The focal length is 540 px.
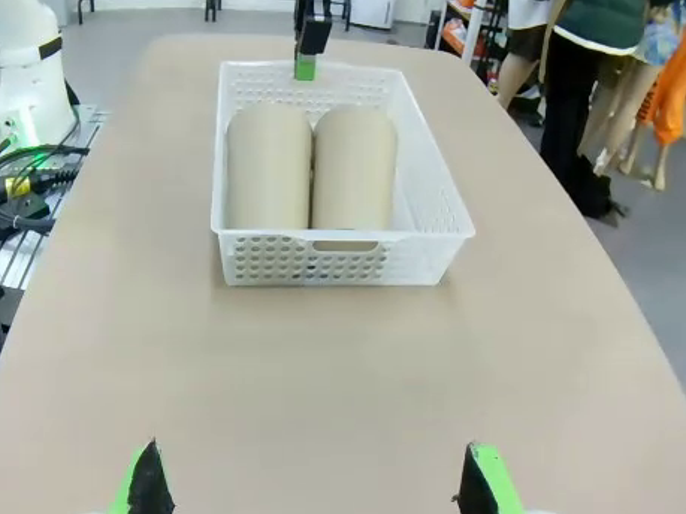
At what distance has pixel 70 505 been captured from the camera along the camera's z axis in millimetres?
287

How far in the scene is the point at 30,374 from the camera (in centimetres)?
35.4

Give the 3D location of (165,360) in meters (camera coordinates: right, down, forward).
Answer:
(-0.133, 0.077, 0.386)

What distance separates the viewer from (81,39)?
9.724 ft

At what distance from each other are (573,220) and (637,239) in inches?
74.33

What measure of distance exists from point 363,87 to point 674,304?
6.125 ft

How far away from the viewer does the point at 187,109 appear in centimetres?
69.2

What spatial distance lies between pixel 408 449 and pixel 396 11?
12.891ft

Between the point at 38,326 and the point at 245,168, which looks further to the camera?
the point at 245,168

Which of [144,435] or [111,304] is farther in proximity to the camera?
[111,304]

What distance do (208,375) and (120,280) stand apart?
0.427ft

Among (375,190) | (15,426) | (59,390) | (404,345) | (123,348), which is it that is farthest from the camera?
(375,190)

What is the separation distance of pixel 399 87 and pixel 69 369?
0.462m

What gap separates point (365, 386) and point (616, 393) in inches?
8.85

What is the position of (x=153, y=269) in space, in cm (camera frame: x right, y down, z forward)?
(-16.6, 1.0, 45.8)

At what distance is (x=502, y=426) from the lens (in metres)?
0.384

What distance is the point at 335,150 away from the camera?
493 millimetres

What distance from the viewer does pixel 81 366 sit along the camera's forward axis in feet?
1.208

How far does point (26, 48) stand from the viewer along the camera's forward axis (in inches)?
27.42

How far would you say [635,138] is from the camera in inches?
101.04

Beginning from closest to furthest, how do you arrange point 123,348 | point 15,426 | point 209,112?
point 15,426 < point 123,348 < point 209,112

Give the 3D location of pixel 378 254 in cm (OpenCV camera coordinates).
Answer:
(2.9, -0.2, 44.1)

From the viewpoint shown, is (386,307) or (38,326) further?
(386,307)
